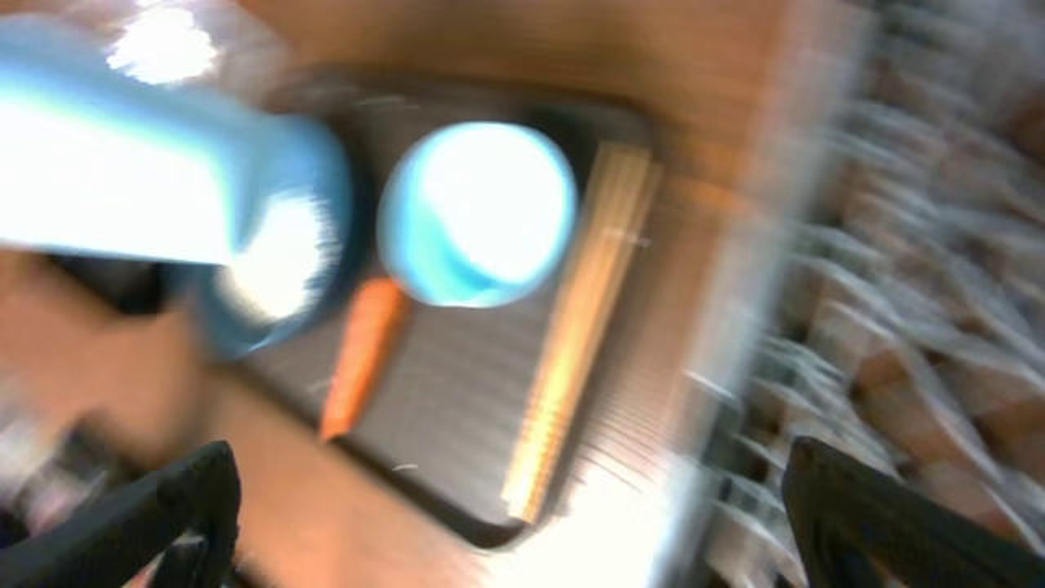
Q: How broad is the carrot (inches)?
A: about 1.3 inches
